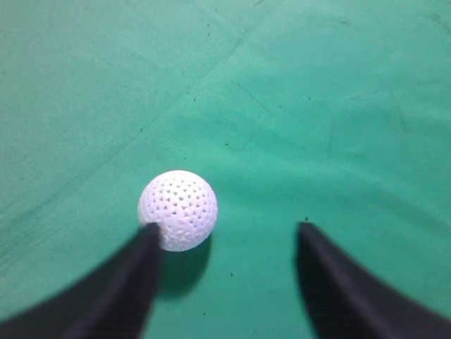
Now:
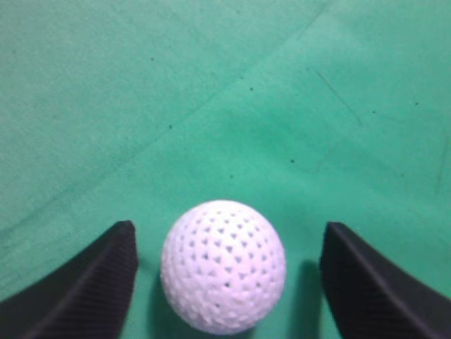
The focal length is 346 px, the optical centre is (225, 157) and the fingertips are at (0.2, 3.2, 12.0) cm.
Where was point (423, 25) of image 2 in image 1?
[311, 45]
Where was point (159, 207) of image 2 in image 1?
[138, 182]
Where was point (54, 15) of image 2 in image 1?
[59, 65]
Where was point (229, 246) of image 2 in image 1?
[175, 192]
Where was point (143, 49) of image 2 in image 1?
[119, 80]
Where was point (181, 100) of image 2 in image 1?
[147, 112]
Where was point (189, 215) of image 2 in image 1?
[153, 180]
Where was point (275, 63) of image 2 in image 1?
[209, 81]
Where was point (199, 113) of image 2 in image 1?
[160, 119]
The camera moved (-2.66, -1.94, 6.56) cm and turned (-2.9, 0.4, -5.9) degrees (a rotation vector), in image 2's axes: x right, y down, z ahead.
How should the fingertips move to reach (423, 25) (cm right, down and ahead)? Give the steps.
In image 1: (311, 45)
Lens distortion: small
Corrected for the turn = (311, 45) rotated by (2.9, -0.4, 5.9) degrees = (322, 35)
Disparity in x = 322 - 423 = -101 px
Pixels from centre = 322 - 225 = 97 px
Depth = (focal length * move right - pixels from centre * move ahead) / disparity = (346 * (-2.66) - 97 * 6.56) / (-101) = (-920.36 - 636.32) / (-101) = -1556.68 / (-101) = 15.4 cm
Right of the camera = (x - centre x) * depth / focal length = (423 - 225) * 15.4 / 346 = 8.8 cm
Down from the camera = (y - centre y) * depth / focal length = (25 - 157) * 15.4 / 346 = -5.9 cm
From the fingertips = (right, down, depth) - fingertips = (8.8, -5.9, 15.4) - (0.2, 3.2, 12.0) = (8.6, -9.1, 3.4) cm
Is that point where the fingertips would close? no
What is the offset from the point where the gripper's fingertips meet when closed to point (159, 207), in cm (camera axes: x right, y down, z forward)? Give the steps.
In image 1: (138, 182)
Lens distortion: small
Corrected for the turn = (138, 182) rotated by (2.9, -0.4, 5.9) degrees = (134, 155)
Disparity in y = 155 - 207 = -52 px
Pixels from centre = 155 - 157 = -2 px
Depth = (focal length * move down - pixels from centre * move ahead) / disparity = (346 * (-1.94) - (-2) * 6.56) / (-52) = (-671.24 - (-13.12)) / (-52) = -658.12 / (-52) = 12.7 cm
Right of the camera = (x - centre x) * depth / focal length = (159 - 225) * 12.7 / 346 = -2.4 cm
Down from the camera = (y - centre y) * depth / focal length = (207 - 157) * 12.7 / 346 = 1.8 cm
From the fingertips = (right, down, depth) - fingertips = (-2.4, 1.8, 12.7) - (0.2, 3.2, 12.0) = (-2.6, -1.4, 0.7) cm
Is that point where the fingertips would close? maybe
